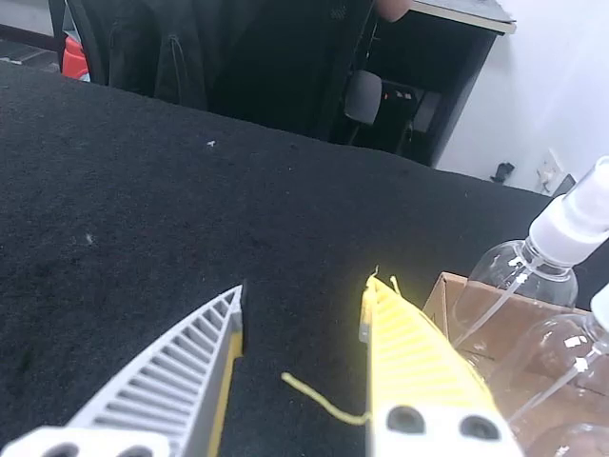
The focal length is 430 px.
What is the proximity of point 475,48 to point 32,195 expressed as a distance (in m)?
1.596

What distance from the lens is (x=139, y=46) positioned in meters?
0.648

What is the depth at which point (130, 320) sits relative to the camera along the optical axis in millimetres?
296

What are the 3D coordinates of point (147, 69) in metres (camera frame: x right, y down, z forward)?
(-0.225, -0.237, 0.673)

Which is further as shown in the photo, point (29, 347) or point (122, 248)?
point (122, 248)

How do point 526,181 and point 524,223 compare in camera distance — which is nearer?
point 524,223

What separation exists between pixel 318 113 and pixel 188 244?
458mm

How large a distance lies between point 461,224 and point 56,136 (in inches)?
17.14

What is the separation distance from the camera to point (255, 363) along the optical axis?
0.291 meters

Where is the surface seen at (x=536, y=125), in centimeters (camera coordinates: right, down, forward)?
(94.3, -37.7, 168.8)

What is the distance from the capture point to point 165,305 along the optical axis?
0.312 metres

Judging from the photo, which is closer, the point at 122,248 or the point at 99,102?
the point at 122,248

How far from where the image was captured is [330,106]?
0.740 metres

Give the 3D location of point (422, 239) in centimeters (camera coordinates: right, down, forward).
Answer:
(12.8, 1.7, 42.9)

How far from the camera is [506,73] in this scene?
1.631 metres

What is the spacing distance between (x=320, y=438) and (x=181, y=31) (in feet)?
1.880

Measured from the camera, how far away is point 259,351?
0.977ft

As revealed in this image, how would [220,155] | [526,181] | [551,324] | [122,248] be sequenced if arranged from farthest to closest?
[526,181]
[220,155]
[122,248]
[551,324]

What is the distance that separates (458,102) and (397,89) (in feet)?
0.921

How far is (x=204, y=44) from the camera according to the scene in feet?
2.123

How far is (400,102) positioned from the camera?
164.6 cm

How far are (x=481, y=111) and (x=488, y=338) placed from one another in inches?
68.87

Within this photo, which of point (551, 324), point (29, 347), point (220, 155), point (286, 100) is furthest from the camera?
point (286, 100)
